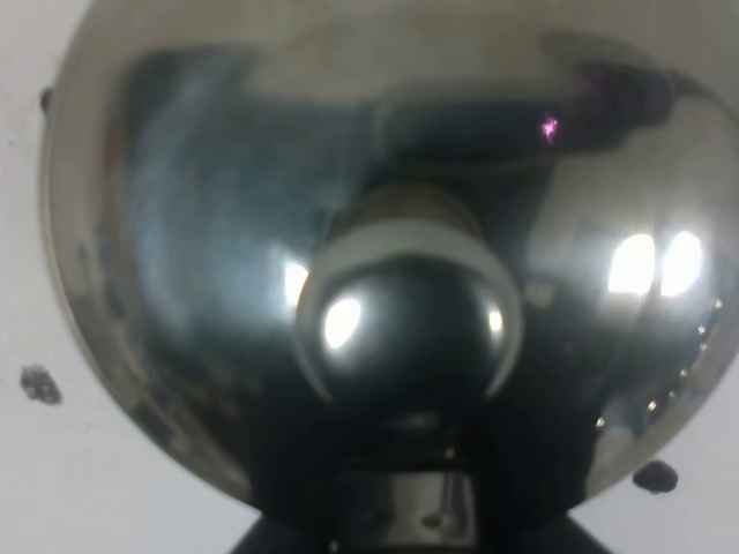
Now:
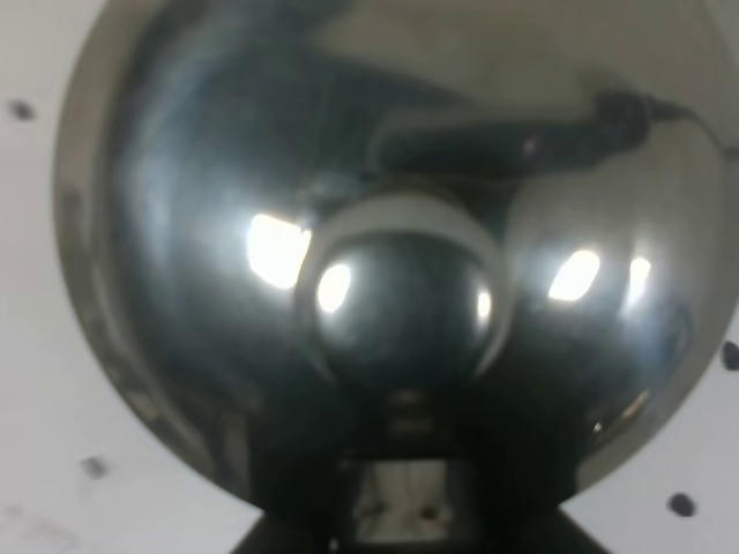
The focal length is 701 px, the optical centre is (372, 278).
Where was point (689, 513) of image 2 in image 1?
[666, 487]
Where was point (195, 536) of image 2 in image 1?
out of view
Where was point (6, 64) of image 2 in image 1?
out of view
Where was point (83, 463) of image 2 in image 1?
out of view
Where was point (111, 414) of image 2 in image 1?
out of view
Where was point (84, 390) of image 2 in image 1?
out of view
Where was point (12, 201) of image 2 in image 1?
out of view
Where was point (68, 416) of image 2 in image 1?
out of view
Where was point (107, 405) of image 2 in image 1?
out of view
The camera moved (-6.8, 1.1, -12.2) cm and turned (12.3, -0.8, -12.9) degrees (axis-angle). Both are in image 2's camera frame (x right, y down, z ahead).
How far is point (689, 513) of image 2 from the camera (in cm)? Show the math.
Same point in image 1: (666, 487)
Lens distortion: small
Without the rotation = (666, 487) rotated by (-12.3, 0.8, 12.9) degrees = (631, 737)
Parallax in y = 737 - 513 = 224 px
Pixels from centre = 737 - 278 = 459 px
Depth = (focal length × move down - pixels from centre × move ahead) / parallax = (701 × 1.1 - 459 × (-12.2)) / 224 = (771.1 - (-5599.8)) / 224 = 6370.9 / 224 = 28.4 cm
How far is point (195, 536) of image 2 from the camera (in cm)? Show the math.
Same point in image 1: out of view, so can't triangulate
Depth by eye ≈ 31.5 cm
